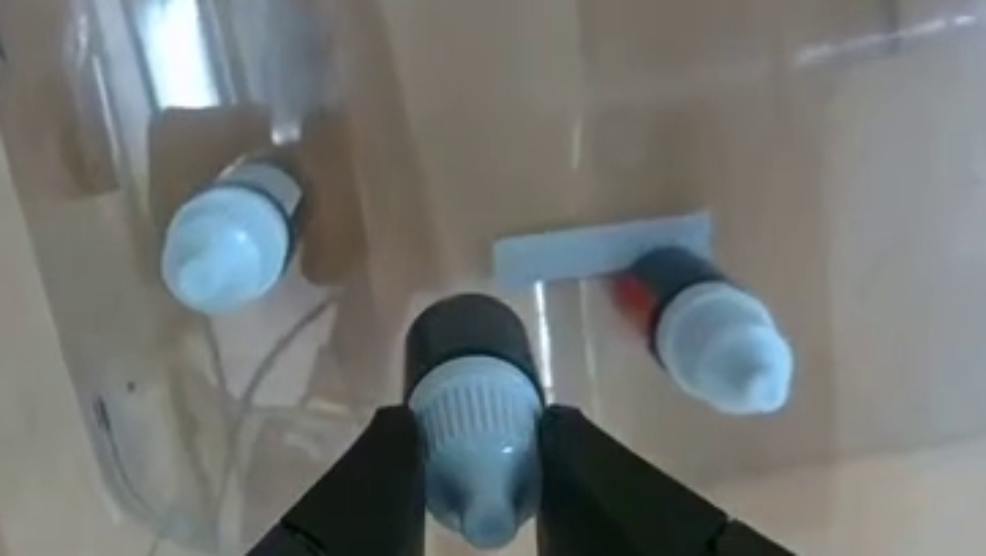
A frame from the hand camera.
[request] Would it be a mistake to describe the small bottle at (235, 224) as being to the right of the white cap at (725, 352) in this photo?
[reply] yes
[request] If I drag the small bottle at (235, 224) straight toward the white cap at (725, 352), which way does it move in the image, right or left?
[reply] right
